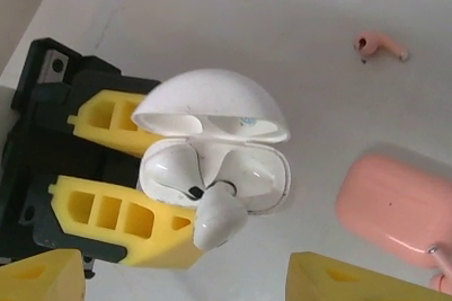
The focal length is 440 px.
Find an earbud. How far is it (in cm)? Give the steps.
Pixel: (368, 42)
Edge pixels: (354, 44), (402, 46)
Size in pixels = √((402 − 354)² + (46 − 44)²) = 48 px
True size ≈ 2.7 cm
Depth = focal length × true size / size in pixels = 440 × 2.7 / 48 = 24.8 cm
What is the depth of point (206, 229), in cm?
11.4
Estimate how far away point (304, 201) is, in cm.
26.9
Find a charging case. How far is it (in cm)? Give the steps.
Pixel: (218, 112)
Edge pixels: (211, 69), (211, 184)
Size in pixels = 184 − 69 = 115 px
True size ≈ 3.3 cm
Depth = focal length × true size / size in pixels = 440 × 3.3 / 115 = 12.6 cm
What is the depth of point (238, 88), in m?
0.120
